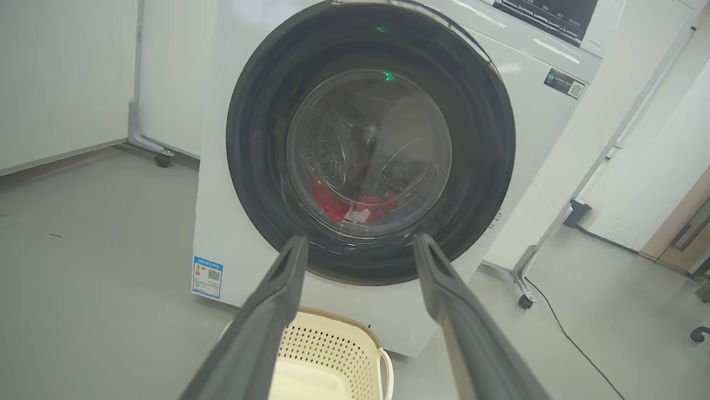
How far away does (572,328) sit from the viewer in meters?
1.049

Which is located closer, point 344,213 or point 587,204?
point 344,213

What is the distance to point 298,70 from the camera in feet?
1.358

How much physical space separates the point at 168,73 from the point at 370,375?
1114 mm

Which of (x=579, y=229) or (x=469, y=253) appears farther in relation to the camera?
(x=579, y=229)

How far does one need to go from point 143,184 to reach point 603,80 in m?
1.533

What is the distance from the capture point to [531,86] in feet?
1.285

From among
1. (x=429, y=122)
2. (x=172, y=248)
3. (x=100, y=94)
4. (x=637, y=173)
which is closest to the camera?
(x=429, y=122)

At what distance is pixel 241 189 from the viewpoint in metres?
0.462

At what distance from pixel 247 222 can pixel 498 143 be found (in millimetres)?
445

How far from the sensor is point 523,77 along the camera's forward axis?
1.272ft

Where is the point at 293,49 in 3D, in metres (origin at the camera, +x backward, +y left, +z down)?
(-0.393, 0.087, -0.214)

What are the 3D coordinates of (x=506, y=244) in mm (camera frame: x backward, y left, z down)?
(-1121, -628, 199)

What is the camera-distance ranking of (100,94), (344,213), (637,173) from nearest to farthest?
(344,213) → (100,94) → (637,173)

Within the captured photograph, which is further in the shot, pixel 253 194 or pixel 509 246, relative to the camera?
pixel 509 246

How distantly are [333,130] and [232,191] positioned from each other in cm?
21.3

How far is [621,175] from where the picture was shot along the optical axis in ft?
8.108

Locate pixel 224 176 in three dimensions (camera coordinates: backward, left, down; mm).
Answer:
(-486, 228, -34)

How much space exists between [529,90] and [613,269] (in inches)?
93.33

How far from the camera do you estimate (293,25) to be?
37.5 centimetres

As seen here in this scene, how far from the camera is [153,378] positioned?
0.450 m

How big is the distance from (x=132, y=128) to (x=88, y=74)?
27.5 centimetres

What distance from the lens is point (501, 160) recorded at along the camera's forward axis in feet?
1.330
